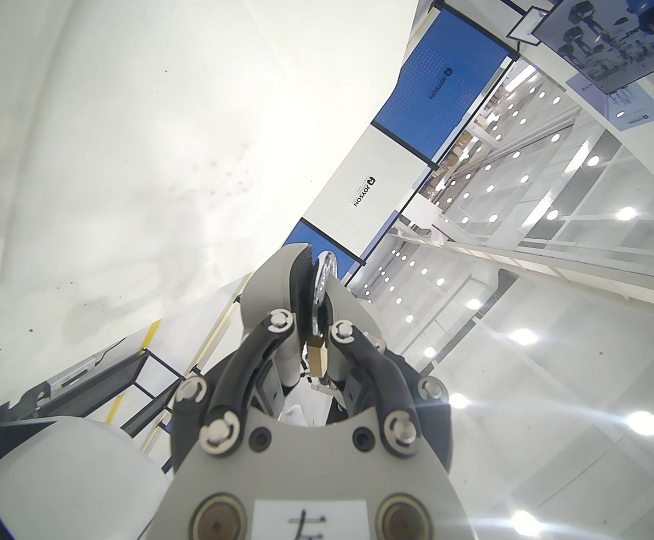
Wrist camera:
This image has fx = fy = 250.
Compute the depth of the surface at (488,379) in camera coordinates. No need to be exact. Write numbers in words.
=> seven hundred fifty-five centimetres
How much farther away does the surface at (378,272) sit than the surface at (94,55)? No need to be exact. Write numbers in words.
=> one thousand two hundred centimetres
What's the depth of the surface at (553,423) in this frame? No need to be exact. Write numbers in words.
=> five hundred seventy-three centimetres
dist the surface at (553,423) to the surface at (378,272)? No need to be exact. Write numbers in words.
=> eight hundred one centimetres
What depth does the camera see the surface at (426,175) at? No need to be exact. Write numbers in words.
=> two hundred eighty-eight centimetres
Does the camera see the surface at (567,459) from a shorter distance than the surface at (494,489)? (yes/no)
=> yes
